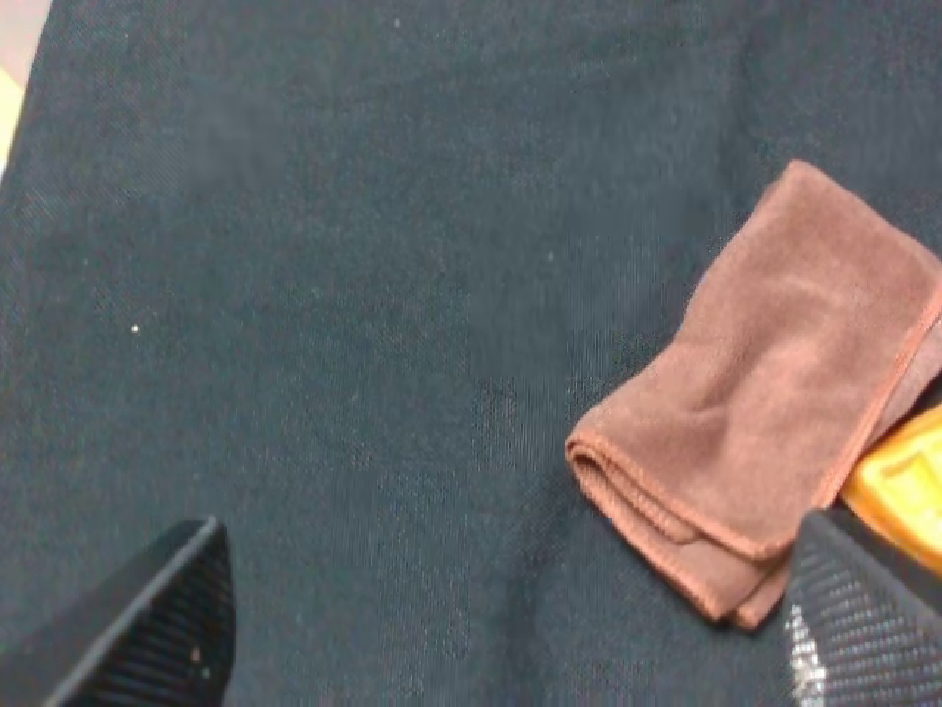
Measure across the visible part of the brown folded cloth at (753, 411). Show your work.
Physical size ≈ 16.4 cm
Edge pixels: (645, 556), (892, 226)
Size in the image = √((892 − 645)² + (556 − 226)²) = 412 px
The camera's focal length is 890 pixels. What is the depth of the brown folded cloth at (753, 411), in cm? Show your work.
Distance from the camera = focal length × physical size ÷ size in the image = 890 × 16.4 ÷ 412 = 35.4 cm
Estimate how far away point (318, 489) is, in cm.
35.3
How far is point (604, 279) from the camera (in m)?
0.379
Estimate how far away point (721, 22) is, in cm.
41.6
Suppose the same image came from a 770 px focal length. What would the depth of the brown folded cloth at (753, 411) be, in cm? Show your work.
Distance from the camera = focal length × physical size ÷ size in the image = 770 × 16.4 ÷ 412 = 30.7 cm
